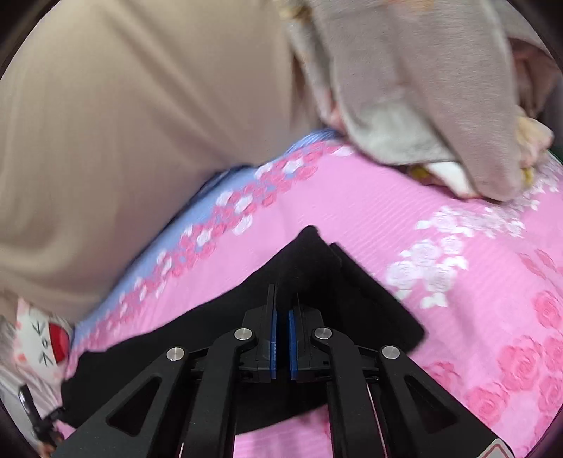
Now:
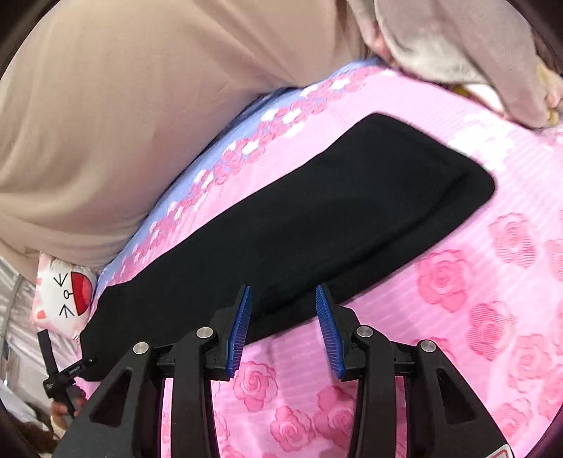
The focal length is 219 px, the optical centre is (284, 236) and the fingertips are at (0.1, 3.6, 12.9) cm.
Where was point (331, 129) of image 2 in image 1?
[276, 233]
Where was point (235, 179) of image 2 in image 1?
[188, 276]
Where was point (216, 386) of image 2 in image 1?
out of view
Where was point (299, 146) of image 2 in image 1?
[245, 249]
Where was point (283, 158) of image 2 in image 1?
[230, 261]
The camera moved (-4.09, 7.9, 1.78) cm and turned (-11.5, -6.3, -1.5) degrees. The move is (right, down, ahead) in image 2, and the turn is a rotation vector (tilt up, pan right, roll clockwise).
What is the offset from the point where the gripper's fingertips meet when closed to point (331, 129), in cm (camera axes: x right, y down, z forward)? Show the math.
Same point in image 1: (276, 233)
Lens distortion: too large to triangulate
Estimated depth ≈ 25.7 cm
Right of the camera ≈ 6.2 cm
Down from the camera ≈ -14.1 cm
Offset = (right, down, depth) - fingertips = (6.2, -14.1, 25.7) - (0.1, 3.6, 12.9) = (6.1, -17.7, 12.8) cm
Between the fingers? no
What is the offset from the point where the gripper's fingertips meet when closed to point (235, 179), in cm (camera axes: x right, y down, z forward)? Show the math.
Same point in image 1: (188, 276)
Lens distortion: too large to triangulate
Estimated depth ≈ 33.5 cm
Right of the camera ≈ -7.9 cm
Down from the camera ≈ -9.1 cm
Offset = (right, down, depth) - fingertips = (-7.9, -9.1, 33.5) - (0.1, 3.6, 12.9) = (-8.0, -12.7, 20.6) cm
Between the fingers? no
